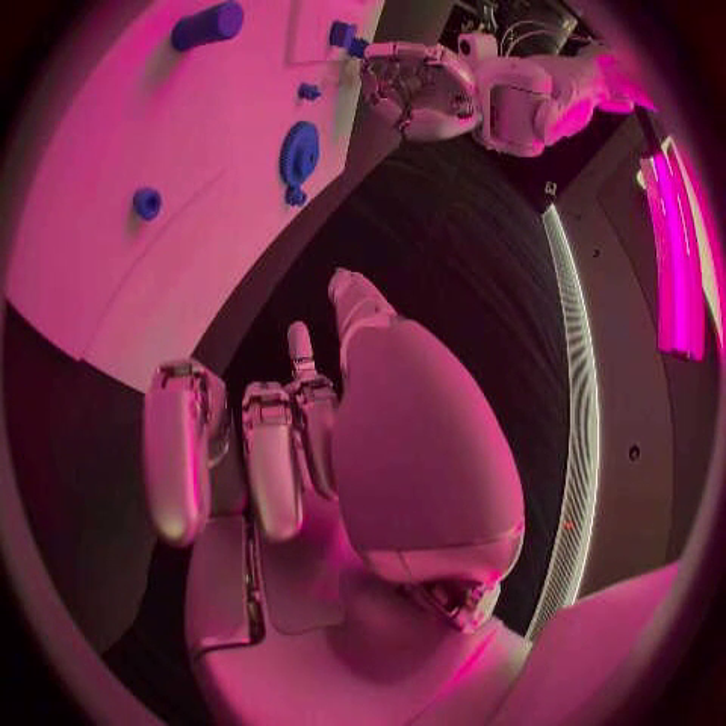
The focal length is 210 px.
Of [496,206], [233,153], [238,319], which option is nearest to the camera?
[233,153]

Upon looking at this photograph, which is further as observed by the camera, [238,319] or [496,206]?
[496,206]

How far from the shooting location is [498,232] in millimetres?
1148

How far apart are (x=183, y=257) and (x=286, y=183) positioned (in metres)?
0.132

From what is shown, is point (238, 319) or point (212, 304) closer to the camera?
point (212, 304)

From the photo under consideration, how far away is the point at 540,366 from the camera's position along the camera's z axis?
105.5 cm

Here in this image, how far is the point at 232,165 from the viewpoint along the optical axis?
0.109 metres

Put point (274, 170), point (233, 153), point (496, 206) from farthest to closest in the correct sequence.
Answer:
point (496, 206) → point (274, 170) → point (233, 153)

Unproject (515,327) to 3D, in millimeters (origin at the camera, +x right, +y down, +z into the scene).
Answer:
(943, -164, 1011)

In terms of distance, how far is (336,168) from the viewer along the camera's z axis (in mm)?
268

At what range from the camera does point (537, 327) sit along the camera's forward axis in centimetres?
111.9

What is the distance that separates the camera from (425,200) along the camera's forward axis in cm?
94.6

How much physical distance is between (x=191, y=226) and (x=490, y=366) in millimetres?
1105

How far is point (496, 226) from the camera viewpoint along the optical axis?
3.792 feet

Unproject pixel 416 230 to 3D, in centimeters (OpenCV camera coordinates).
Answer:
(27.7, -49.9, 87.4)

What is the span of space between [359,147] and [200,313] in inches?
13.66

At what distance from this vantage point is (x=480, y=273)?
976mm

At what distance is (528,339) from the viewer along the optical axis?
104.6cm

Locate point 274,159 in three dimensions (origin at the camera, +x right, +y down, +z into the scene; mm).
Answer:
(-80, -154, 148)

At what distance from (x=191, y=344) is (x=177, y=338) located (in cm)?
2.2

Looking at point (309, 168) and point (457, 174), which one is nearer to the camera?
point (309, 168)

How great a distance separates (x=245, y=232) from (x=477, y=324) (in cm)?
100.8

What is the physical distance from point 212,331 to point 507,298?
1391 millimetres
